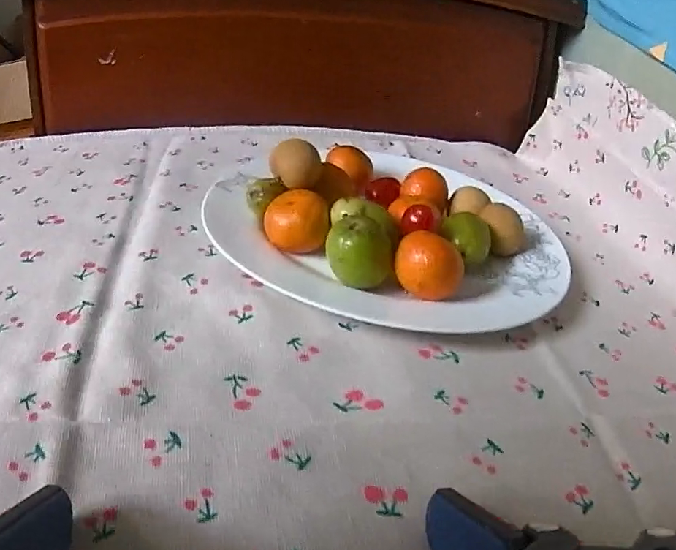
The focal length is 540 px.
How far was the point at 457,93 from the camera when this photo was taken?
0.453 metres

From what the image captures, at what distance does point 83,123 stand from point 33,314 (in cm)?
26.1

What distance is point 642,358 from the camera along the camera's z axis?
0.786 ft

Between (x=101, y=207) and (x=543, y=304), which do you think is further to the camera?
(x=101, y=207)

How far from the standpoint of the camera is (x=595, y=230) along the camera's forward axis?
0.370 m

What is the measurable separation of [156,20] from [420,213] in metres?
0.277

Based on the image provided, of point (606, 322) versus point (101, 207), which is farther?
point (101, 207)

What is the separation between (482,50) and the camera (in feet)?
1.423

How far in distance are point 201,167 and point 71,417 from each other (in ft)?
0.785

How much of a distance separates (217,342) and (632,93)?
1.148 ft

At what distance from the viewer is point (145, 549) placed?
127 mm

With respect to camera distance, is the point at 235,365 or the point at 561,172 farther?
the point at 561,172

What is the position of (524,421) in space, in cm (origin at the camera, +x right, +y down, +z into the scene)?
(7.1, 5.2, 19.1)

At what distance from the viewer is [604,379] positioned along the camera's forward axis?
0.724 ft

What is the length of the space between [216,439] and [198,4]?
1.147 ft

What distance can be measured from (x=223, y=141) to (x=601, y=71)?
0.313 m

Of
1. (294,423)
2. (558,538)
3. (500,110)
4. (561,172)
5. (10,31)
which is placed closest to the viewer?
(558,538)

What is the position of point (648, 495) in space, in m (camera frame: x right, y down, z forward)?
(0.117, 0.073, 0.164)

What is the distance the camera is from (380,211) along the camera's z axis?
26.1cm

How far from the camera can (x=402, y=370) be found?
0.208m

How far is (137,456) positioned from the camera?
0.508ft

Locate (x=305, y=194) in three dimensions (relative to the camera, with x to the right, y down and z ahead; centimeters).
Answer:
(-1.5, -4.0, 26.4)

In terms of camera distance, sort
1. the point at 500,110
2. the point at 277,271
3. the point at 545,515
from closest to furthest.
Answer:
the point at 545,515 → the point at 277,271 → the point at 500,110
